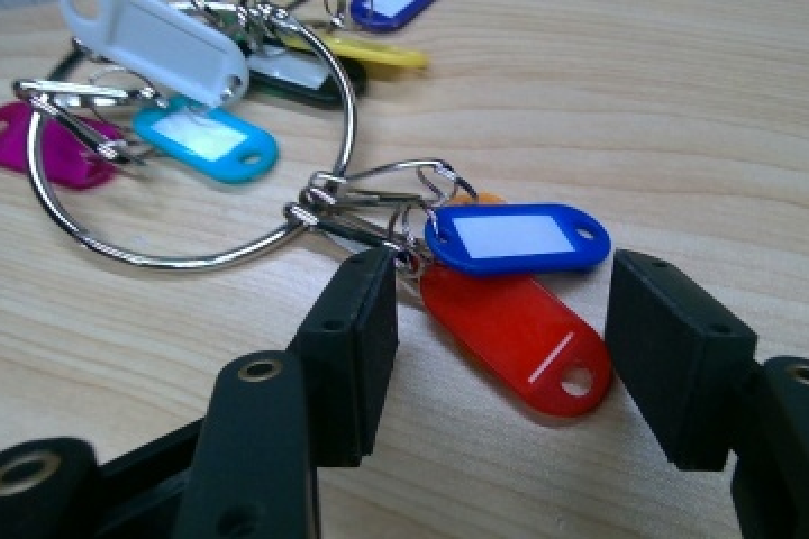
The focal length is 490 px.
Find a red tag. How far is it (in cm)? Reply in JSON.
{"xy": [511, 322], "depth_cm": 10.8}
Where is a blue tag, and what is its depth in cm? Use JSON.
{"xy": [500, 239], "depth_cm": 11.3}
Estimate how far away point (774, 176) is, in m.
0.14
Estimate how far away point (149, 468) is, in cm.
6.1
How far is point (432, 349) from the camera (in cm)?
11.4
